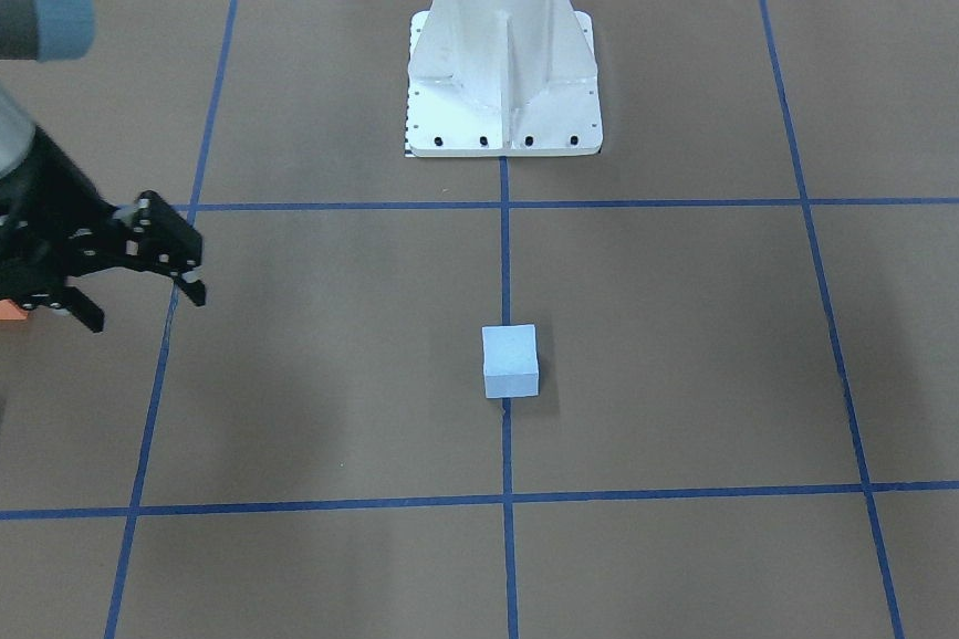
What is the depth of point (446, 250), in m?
0.96
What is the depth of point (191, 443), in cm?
84.3
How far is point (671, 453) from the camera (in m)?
0.86
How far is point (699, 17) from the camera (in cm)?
115.7
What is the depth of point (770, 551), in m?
0.82
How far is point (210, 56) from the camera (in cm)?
107.3
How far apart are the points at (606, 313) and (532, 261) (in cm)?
11.7
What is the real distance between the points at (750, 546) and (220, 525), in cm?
56.6
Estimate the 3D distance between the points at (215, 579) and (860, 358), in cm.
76.8
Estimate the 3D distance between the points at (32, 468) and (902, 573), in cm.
94.0
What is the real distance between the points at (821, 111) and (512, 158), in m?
0.45
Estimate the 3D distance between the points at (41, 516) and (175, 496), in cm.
13.5
